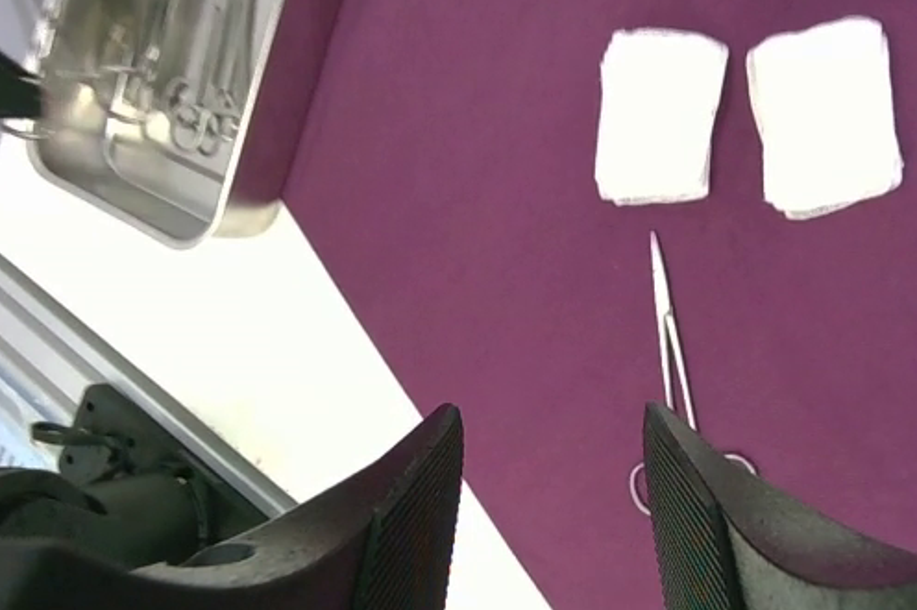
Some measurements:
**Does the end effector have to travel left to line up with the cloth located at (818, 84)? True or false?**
False

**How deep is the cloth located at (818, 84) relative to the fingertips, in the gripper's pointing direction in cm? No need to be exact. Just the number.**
17

